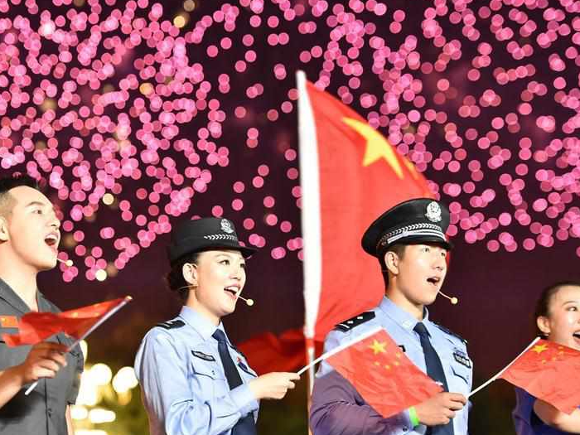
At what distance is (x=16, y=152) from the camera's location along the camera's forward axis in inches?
423

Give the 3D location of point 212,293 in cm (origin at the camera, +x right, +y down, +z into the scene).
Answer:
(-24, 23, 622)

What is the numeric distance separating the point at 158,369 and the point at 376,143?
250 centimetres

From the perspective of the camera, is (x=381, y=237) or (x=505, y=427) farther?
(x=505, y=427)

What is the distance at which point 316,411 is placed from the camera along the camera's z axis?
595cm

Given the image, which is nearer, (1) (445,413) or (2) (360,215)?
(1) (445,413)

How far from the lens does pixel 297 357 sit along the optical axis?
24.6 ft

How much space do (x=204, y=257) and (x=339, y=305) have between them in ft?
3.92

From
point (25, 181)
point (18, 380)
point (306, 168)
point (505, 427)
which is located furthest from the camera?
point (505, 427)

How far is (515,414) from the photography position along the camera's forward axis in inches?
288

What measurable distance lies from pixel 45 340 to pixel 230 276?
152cm

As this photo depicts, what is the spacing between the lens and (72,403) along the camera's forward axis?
5.45m

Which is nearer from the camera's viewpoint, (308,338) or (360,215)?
(308,338)

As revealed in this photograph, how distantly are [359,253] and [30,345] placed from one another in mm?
2606

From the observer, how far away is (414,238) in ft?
20.4

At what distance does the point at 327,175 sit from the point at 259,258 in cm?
416

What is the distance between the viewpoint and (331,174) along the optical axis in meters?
7.86

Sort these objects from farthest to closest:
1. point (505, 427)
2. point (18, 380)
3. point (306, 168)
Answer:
point (505, 427)
point (306, 168)
point (18, 380)

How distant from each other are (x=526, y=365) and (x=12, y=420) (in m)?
1.88

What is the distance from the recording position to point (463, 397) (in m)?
5.67

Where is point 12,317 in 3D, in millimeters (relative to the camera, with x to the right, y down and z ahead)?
(-695, 250, 5070)

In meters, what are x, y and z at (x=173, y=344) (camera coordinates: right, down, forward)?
(-0.34, 0.37, 5.89)

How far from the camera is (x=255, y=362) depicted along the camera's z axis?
732 centimetres
